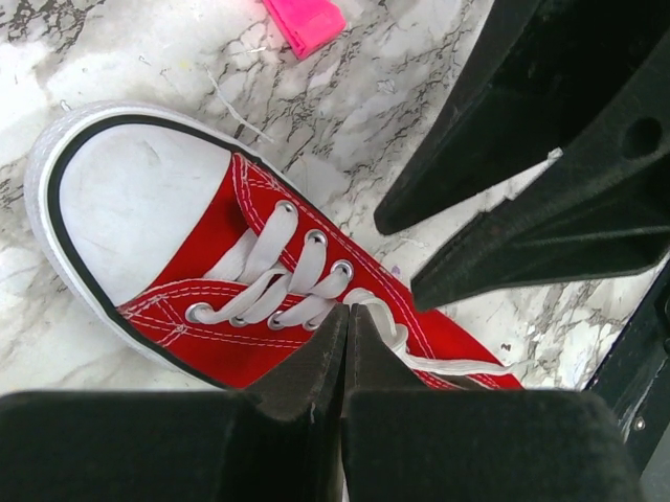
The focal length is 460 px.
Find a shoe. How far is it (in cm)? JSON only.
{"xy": [196, 261], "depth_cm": 16.0}
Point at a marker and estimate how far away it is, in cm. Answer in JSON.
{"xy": [303, 20], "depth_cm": 20.2}
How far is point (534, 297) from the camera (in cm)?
31.7
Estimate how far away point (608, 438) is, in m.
0.032
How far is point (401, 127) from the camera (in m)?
0.250
